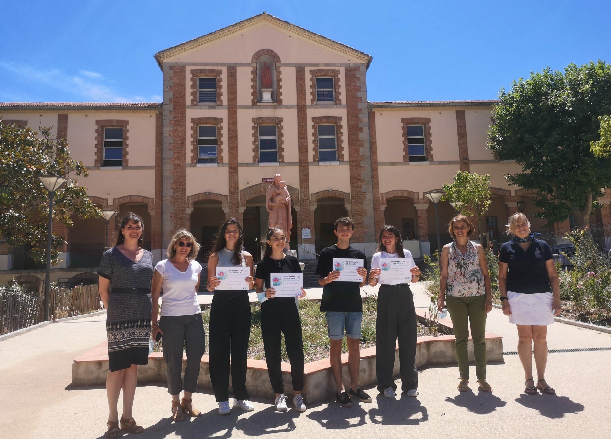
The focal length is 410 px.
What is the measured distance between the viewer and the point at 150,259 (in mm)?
3974

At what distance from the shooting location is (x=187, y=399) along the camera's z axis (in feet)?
13.1

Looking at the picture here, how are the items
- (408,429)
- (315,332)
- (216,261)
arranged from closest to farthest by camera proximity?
(408,429) < (216,261) < (315,332)

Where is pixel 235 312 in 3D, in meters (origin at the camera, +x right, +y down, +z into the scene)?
(-0.71, 0.94, 4.15)

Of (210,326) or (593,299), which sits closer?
(210,326)

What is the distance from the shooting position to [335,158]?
2159cm

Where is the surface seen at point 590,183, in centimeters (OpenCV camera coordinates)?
(1297, -165, 1866)

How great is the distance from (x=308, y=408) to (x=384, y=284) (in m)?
1.49

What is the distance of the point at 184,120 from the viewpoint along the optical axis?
826 inches

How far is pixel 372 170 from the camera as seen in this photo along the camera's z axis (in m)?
21.6

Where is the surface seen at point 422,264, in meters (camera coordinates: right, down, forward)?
(5.74, 2.22, 20.20)

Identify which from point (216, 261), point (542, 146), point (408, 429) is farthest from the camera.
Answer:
point (542, 146)

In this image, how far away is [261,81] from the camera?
71.3ft

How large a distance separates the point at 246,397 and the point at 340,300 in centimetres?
136

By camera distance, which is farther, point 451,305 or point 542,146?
point 542,146

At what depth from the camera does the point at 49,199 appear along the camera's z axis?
10933 millimetres

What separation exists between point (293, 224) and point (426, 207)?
24.5 ft

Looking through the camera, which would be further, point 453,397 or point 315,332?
point 315,332

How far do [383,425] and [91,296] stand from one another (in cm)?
1150

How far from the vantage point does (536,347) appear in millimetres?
4419

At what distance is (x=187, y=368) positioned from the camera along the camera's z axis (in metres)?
4.01

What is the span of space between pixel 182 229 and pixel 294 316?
1462 millimetres

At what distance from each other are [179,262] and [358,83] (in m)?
20.0
